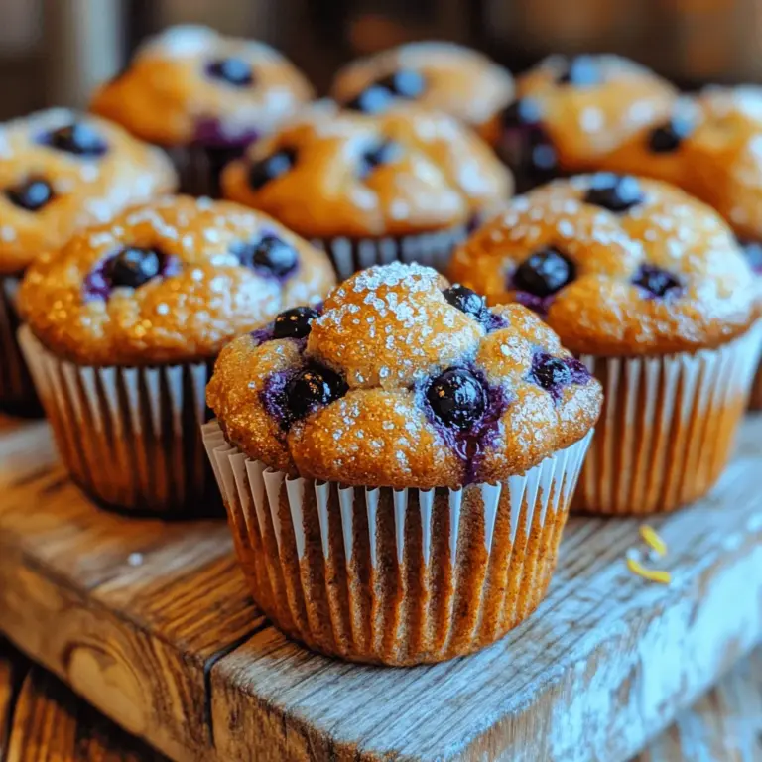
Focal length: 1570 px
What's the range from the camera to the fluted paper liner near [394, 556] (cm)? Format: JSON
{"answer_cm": 27.4}
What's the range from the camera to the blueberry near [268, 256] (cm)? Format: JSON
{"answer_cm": 32.5}
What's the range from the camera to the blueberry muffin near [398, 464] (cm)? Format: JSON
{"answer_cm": 25.9}
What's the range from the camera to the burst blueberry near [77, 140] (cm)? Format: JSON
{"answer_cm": 39.2}
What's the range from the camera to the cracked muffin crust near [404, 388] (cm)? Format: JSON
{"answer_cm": 26.7}
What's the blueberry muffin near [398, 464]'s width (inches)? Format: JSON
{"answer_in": 2.6}
